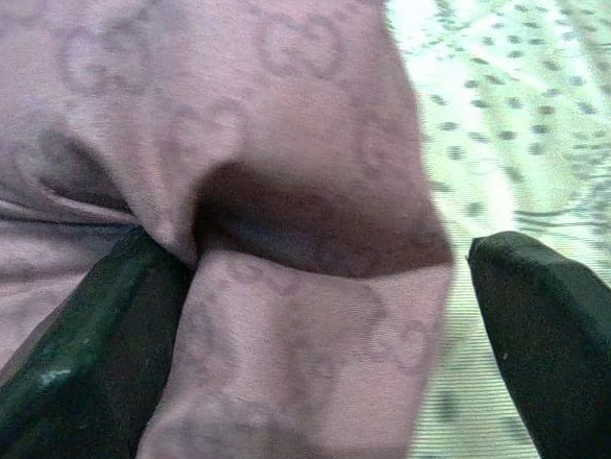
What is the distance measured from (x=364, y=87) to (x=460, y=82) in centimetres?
11.6

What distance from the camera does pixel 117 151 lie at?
0.226 feet

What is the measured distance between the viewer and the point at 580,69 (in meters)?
0.19

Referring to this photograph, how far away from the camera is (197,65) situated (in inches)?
2.69

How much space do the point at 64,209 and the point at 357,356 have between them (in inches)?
2.57

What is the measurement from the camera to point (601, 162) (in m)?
0.16

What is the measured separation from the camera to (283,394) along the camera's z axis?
72 mm

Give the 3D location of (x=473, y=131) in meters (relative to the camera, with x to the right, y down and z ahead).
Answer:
(0.064, -0.037, 0.161)

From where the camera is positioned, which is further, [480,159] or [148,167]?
[480,159]

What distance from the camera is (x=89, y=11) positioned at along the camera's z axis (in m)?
0.07

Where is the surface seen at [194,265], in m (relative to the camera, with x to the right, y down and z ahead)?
(-0.023, 0.007, 0.086)

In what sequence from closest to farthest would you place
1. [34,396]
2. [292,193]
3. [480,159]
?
1. [34,396]
2. [292,193]
3. [480,159]

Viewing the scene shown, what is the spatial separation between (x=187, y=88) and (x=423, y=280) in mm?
67

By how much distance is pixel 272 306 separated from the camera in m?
0.08

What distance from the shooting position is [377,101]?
0.273 feet

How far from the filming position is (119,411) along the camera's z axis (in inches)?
2.46

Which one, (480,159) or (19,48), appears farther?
(480,159)

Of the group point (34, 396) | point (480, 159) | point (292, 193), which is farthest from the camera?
point (480, 159)

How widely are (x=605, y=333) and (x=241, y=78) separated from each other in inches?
2.63

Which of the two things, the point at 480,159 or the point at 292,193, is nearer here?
the point at 292,193

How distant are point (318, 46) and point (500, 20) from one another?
17.8 centimetres

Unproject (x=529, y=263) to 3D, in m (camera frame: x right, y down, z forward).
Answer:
(0.042, 0.006, 0.079)

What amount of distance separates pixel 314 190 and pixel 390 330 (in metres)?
0.04
